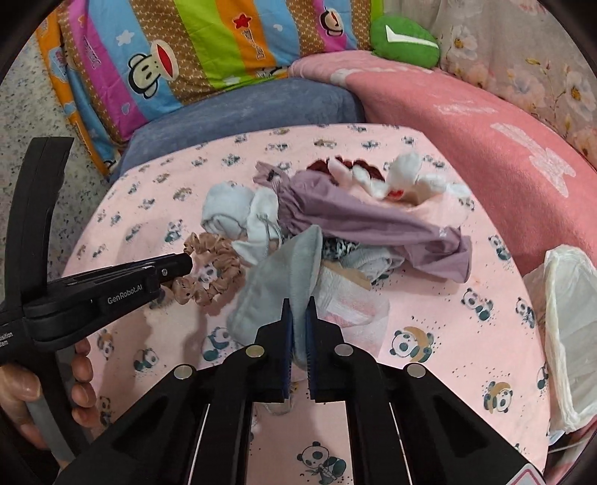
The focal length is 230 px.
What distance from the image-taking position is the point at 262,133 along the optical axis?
375 mm

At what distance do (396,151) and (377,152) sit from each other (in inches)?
1.31

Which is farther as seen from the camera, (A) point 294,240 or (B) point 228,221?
(B) point 228,221

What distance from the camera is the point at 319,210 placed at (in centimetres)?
14.3

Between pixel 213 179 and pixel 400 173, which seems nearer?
pixel 400 173

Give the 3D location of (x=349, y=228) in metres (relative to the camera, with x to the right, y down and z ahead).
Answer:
(0.031, -0.014, 0.141)

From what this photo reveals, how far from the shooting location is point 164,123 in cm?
56.8

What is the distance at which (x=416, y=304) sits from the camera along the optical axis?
0.167 meters

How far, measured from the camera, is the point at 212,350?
16.3 cm

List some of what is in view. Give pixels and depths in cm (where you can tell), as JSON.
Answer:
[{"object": "white plastic bag", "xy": [571, 328]}, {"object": "scrunchie", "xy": [216, 278], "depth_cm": 18.7}, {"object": "grey cloth pouch", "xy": [287, 269], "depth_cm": 14.2}, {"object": "blue cushion", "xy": [243, 108], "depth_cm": 53.5}]

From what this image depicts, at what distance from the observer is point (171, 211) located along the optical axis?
273 millimetres

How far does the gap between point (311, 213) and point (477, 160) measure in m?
0.366

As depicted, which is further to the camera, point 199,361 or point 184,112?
point 184,112

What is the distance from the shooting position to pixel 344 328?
0.131 m

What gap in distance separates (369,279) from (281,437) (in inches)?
5.25

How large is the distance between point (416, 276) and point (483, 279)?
74 millimetres

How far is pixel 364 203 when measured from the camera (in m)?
0.134

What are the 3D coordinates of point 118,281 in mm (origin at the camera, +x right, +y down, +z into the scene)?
(-84, 14, 82)
